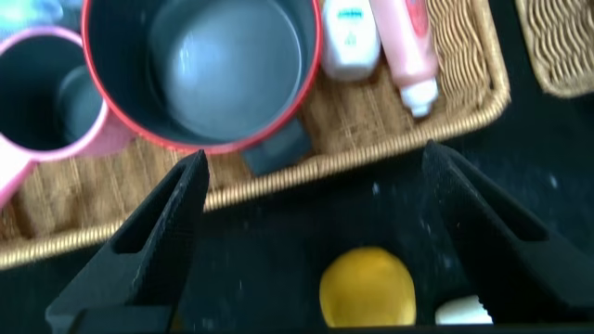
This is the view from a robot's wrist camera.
The image puts the red pot at (200, 64) at a depth of 22.9 cm.
Looking through the camera, the pink scoop at (42, 93) is about 22.1 cm away.
Straight-line distance, the pink scoop at (42, 93) to the red pot at (200, 64): 11.9 cm.
